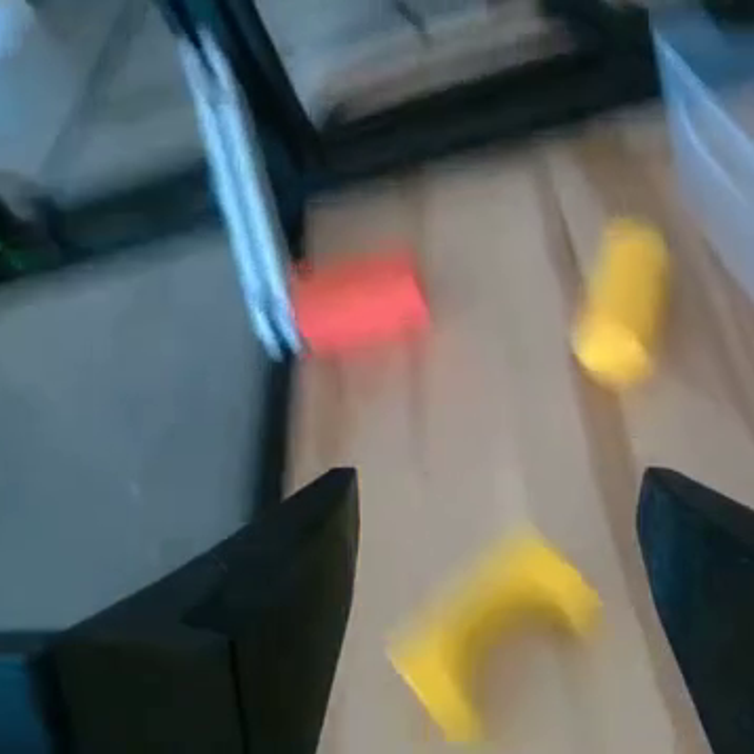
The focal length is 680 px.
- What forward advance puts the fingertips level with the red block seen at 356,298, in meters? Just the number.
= 0.218
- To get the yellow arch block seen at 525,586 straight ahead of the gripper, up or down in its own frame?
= down
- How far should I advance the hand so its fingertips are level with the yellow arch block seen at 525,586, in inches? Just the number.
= 3.8
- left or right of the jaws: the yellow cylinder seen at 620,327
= right
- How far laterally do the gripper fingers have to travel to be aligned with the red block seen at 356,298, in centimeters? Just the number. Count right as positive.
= -4.9
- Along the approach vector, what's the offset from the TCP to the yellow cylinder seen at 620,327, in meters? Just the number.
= 0.162
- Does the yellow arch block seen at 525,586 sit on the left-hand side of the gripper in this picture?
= no
